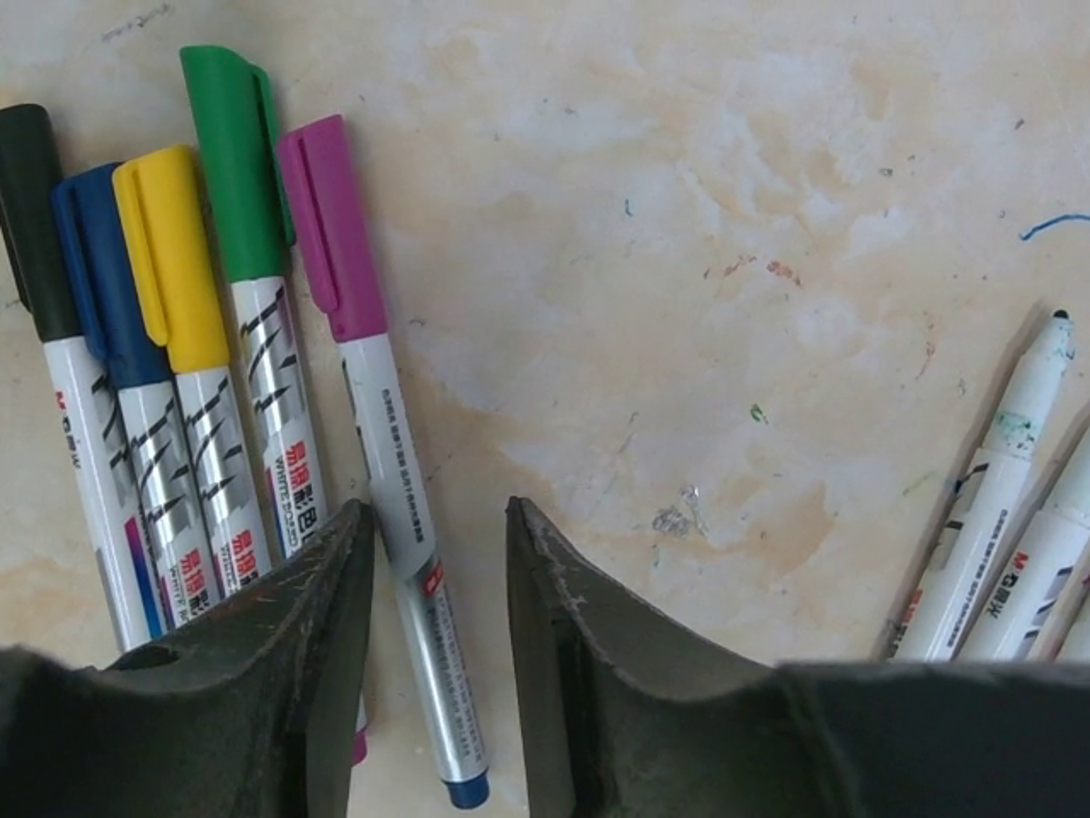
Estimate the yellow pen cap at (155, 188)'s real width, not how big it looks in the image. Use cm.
about 1.3 cm
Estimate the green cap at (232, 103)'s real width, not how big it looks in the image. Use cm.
about 1.3 cm
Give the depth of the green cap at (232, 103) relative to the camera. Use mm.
about 131 mm
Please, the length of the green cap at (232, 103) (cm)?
about 4.0 cm
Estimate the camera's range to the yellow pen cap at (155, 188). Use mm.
about 132 mm
